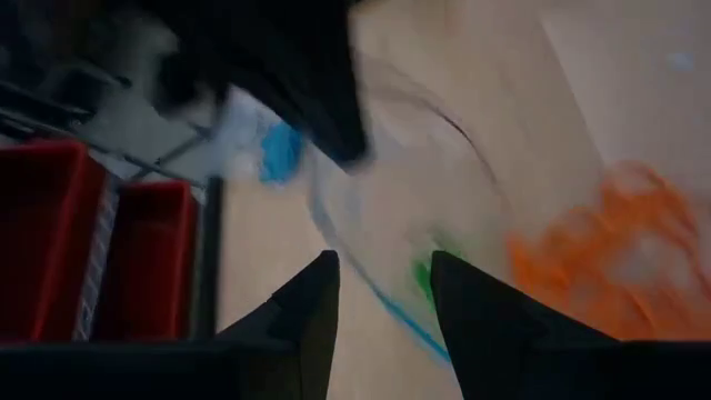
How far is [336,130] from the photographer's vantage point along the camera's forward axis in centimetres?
14.2

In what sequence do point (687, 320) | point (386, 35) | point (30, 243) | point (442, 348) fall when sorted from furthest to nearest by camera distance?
point (30, 243), point (386, 35), point (442, 348), point (687, 320)

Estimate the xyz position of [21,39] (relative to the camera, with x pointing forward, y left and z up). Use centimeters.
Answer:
(10.6, 10.0, 4.9)

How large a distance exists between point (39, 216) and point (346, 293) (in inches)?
43.60

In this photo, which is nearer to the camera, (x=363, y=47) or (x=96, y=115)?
(x=363, y=47)

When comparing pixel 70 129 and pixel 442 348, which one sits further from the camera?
pixel 70 129

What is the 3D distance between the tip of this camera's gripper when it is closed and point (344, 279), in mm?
290

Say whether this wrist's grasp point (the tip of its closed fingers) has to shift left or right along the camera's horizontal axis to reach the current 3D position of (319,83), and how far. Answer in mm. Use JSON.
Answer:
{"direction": "left", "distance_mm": 25}

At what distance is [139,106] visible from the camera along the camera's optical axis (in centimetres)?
262.1

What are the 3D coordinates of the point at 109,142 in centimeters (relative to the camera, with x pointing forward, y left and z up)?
(272.3, 190.0, 46.4)

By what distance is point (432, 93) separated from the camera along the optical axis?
1.313ft

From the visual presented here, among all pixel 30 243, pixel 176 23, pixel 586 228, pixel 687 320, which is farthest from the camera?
pixel 30 243

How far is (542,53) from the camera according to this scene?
34.3 centimetres

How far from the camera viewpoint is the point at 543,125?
1.060ft

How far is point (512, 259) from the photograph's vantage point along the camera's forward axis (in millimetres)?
303

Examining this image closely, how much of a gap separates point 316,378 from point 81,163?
122.7 cm

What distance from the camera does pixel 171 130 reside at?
222.6 centimetres

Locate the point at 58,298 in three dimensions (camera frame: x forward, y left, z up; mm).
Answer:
(891, 751, -238)

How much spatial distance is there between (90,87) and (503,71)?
12.852 ft

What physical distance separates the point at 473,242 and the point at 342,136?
0.223 meters

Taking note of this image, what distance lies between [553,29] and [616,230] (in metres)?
0.204

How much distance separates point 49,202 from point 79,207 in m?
0.149

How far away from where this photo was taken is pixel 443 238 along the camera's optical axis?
34.4cm

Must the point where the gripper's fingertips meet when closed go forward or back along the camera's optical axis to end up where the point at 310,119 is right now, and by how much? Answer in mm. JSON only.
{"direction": "forward", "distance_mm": 33}

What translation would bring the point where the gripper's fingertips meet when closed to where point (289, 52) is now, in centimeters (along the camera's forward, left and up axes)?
(1.6, 3.4, 7.2)

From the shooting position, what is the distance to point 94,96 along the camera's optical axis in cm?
324.3

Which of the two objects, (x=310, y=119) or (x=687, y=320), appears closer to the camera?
(x=310, y=119)
